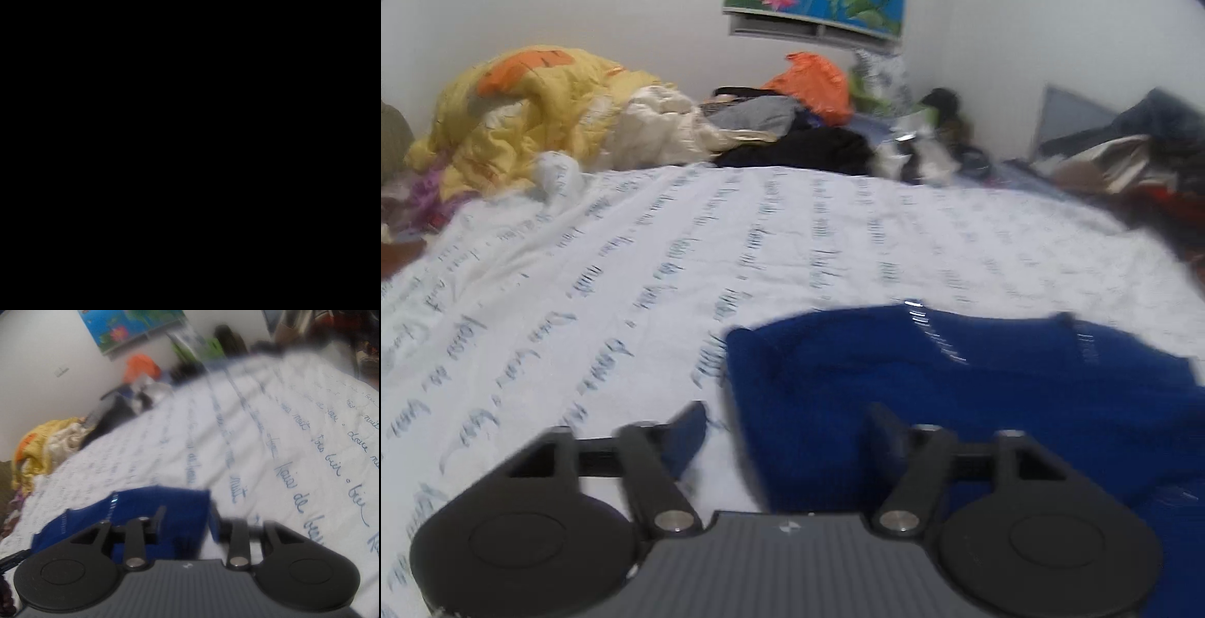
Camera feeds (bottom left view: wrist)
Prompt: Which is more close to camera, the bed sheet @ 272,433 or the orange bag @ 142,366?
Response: The bed sheet.

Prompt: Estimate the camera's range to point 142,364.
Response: About 123.3 cm.

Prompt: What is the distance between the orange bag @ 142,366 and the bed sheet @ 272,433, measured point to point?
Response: Close to 135.8 cm.

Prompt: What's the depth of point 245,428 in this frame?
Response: Looks like 28.2 cm.

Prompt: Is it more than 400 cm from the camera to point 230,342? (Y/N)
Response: N

